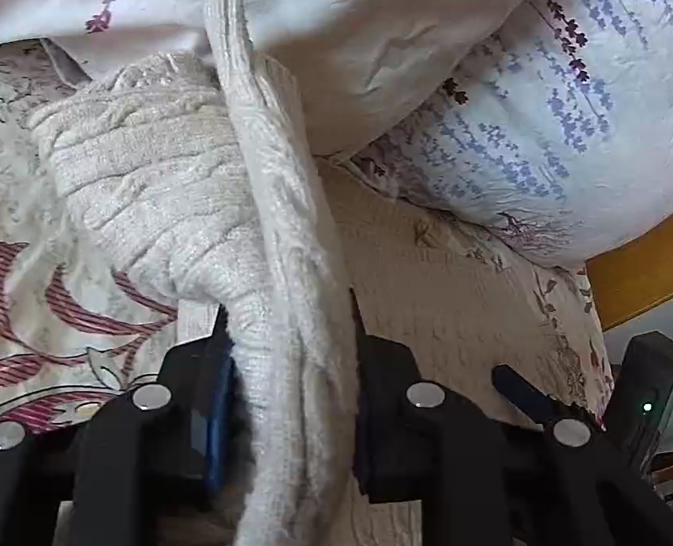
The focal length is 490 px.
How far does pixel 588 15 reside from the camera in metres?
0.244

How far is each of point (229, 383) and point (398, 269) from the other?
0.761 feet

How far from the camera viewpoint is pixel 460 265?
0.388 meters

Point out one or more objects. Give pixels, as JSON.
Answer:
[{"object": "sweater", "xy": [285, 302]}]

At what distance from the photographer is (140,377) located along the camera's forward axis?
0.178m

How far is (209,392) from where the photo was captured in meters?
0.082

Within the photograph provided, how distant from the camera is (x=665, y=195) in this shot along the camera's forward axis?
0.391 meters

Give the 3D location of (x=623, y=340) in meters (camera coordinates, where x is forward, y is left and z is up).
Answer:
(1.594, -1.081, -0.299)

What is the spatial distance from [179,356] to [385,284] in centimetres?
21.5

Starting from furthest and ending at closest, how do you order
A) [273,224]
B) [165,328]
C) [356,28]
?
[165,328], [356,28], [273,224]

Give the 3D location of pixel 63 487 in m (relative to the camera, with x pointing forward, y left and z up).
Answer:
(0.065, 0.043, -0.037)

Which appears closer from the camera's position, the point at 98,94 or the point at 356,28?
the point at 98,94

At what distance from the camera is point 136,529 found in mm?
52

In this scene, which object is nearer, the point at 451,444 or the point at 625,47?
the point at 451,444

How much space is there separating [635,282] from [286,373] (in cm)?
184.0

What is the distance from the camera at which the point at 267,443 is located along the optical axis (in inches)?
3.24

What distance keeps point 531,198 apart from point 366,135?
18.2 centimetres

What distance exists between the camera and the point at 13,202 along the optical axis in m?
0.157
